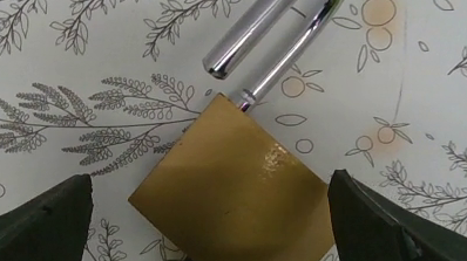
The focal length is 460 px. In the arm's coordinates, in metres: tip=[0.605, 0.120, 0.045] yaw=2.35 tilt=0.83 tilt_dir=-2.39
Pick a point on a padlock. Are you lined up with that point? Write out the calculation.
Padlock: pixel (229, 194)
Spot straight below the gripper: (210, 181)
Offset right in the image: about 0.006 m
Offset up in the image: about -0.005 m
Image right, in the arm's axes = (cos(yaw), sin(yaw)) = (cos(2.35), sin(2.35)) = (-0.703, 0.711)
Image up, in the arm's axes = (-sin(yaw), cos(yaw)) = (-0.711, -0.703)
Move = offset right * image right + offset up * image up = 0.006 * (-0.703, 0.711) + (-0.005) * (-0.711, -0.703) = (-0.001, 0.008) m
Goal = tip + move = (0.605, 0.120) + (-0.001, 0.008) = (0.604, 0.128) m
Distance to move = sqrt((-0.001)^2 + 0.008^2) = 0.008 m
Lined up (within 0.02 m)? 0.008 < 0.02, so yes
